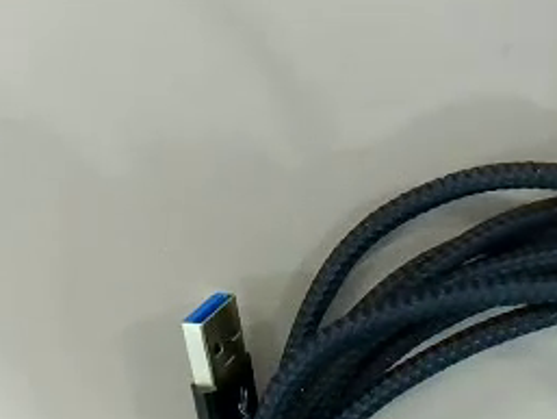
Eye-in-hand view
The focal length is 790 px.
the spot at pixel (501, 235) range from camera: 132 millimeters
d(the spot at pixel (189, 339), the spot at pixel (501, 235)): 56 millimeters
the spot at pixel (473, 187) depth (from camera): 130 millimeters
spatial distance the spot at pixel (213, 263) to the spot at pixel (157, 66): 36 millimeters
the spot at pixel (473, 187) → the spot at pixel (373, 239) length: 19 millimeters
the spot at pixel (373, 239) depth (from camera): 130 millimeters
